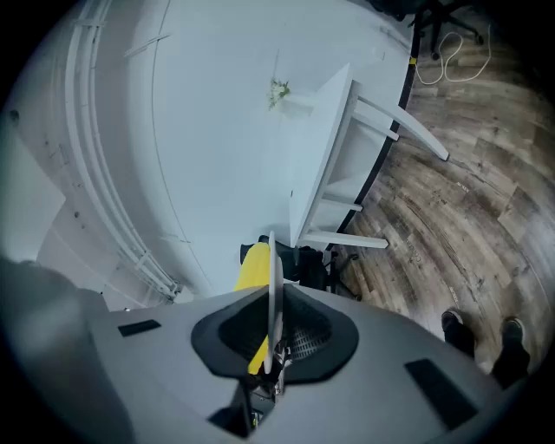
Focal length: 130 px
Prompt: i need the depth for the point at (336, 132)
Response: 42.0 centimetres.

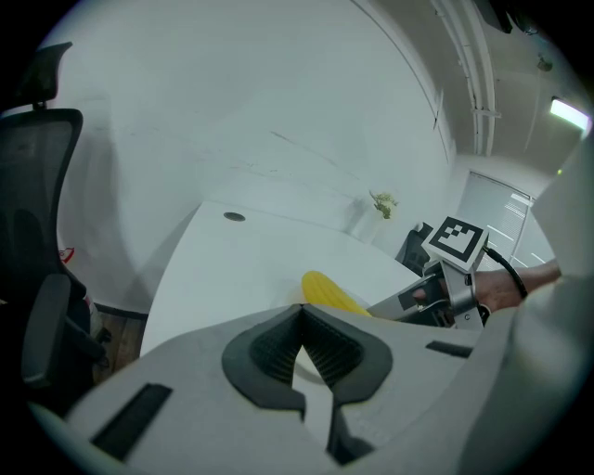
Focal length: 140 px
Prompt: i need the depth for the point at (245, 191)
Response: 53.0 centimetres.

